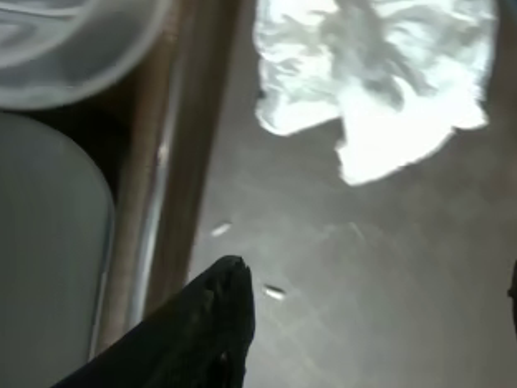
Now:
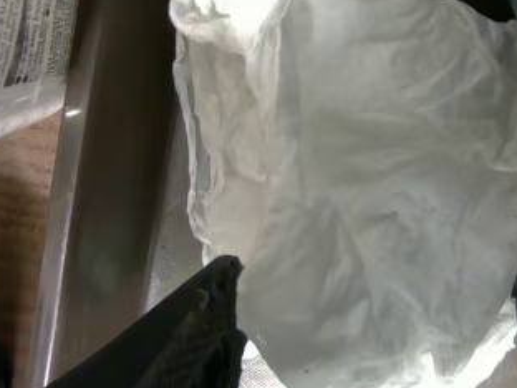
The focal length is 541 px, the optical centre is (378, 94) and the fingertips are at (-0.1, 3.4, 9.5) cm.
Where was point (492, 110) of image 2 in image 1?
out of view
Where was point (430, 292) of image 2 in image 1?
[418, 85]
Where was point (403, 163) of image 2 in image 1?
[404, 10]
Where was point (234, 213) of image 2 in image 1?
[286, 39]
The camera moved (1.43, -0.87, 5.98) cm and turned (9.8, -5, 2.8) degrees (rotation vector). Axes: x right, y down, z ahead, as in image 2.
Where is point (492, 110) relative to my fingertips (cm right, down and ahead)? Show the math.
Same point in image 1: out of view, so can't triangulate
Estimated depth ≈ 10.1 cm
Right of the camera = (x - centre x) × depth / focal length = (492 - 378) × 10.1 / 541 = 2.1 cm
Down from the camera = (y - centre y) × depth / focal length = (110 - 94) × 10.1 / 541 = 0.3 cm
Offset = (right, down, depth) - fingertips = (2.1, 0.3, 10.1) - (-0.1, 3.4, 9.5) = (2.2, -3.1, 0.6) cm
Between the fingers? no
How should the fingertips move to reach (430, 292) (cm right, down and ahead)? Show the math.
Same point in image 1: (418, 85)
Lens distortion: small
With the camera's turn undone = (418, 85) rotated by (-9.8, 5, -2.8) degrees = (469, 175)
Parallax in y = 175 - 292 = -117 px
Pixels from centre = 175 - 94 = 81 px
Depth = (focal length × move down - pixels from centre × move ahead) / parallax = (541 × (-0.87) - 81 × 5.98) / (-117) = (-470.67 - 484.38) / (-117) = -955.05 / (-117) = 8.2 cm
Right of the camera = (x - centre x) × depth / focal length = (430 - 378) × 8.2 / 541 = 0.8 cm
Down from the camera = (y - centre y) × depth / focal length = (292 - 94) × 8.2 / 541 = 3.0 cm
Offset = (right, down, depth) - fingertips = (0.8, 3.0, 8.2) - (-0.1, 3.4, 9.5) = (0.9, -0.4, -1.3) cm
Between the fingers? yes
